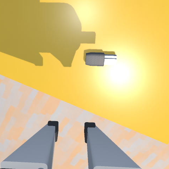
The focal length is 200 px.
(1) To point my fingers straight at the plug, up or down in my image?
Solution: up
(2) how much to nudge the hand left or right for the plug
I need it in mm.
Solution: right 33 mm
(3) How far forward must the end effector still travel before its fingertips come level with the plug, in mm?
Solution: 79 mm
